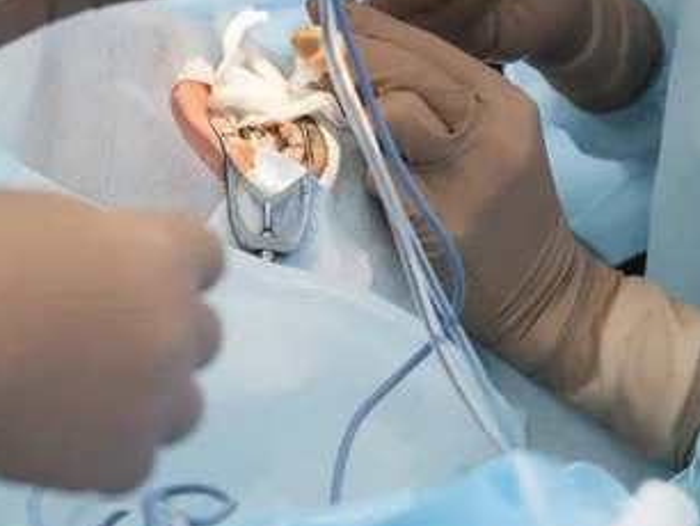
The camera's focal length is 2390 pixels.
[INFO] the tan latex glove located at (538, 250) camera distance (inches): 41.4
